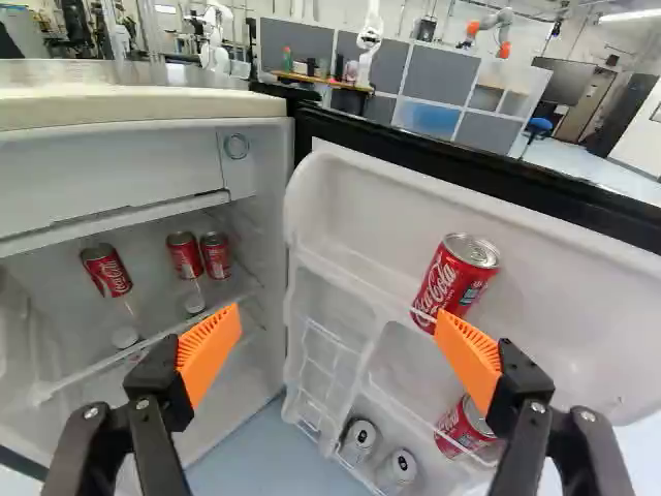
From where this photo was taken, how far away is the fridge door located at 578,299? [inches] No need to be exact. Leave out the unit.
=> 9
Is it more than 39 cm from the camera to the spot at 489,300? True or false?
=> False
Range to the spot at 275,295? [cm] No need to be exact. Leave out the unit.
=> 56
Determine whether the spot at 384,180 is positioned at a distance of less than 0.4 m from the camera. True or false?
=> True
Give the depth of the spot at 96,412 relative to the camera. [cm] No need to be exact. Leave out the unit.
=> 10
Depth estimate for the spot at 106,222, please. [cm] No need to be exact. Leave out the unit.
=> 31
